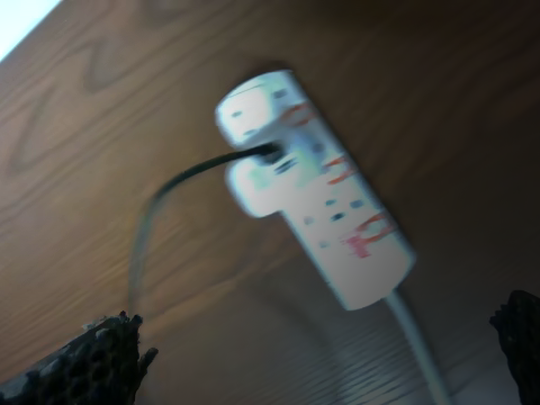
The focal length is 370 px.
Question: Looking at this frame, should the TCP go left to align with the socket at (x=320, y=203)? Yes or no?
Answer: No

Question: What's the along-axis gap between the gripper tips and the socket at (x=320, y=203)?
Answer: Roughly 19.4 cm

